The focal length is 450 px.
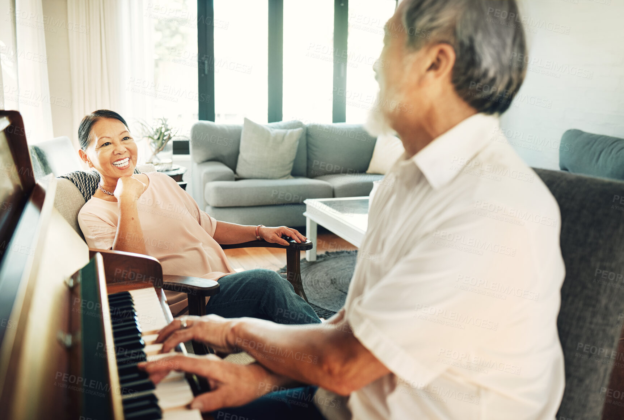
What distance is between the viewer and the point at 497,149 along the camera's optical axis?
2.55 feet

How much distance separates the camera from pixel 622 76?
3.59 metres

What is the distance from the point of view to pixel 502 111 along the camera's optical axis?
83cm

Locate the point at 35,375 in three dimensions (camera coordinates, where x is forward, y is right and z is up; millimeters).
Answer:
(572, -348, -207)

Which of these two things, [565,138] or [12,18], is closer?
[12,18]

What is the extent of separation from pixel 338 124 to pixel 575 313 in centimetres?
417

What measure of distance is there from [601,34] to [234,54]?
3.47 m

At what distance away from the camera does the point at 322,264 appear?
3445 millimetres

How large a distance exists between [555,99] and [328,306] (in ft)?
10.4

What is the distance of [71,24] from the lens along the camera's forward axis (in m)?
4.28

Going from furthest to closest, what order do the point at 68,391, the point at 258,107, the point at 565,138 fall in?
1. the point at 258,107
2. the point at 565,138
3. the point at 68,391

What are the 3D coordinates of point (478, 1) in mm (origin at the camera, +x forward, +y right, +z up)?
(746, 273, 342)

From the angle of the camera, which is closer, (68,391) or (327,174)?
(68,391)

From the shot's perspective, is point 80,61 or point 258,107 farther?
point 258,107

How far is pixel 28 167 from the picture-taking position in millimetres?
1262

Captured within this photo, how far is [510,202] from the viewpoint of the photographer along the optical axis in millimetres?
682

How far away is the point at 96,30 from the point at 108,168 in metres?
3.34

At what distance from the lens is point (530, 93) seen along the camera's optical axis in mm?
4621

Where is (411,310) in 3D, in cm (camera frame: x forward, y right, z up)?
(67, 15, -15)

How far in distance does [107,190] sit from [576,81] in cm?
405

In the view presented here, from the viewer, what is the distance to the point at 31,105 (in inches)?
125

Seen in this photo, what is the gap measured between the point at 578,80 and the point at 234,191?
10.4ft

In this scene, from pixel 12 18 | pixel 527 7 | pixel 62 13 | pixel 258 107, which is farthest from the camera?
pixel 258 107
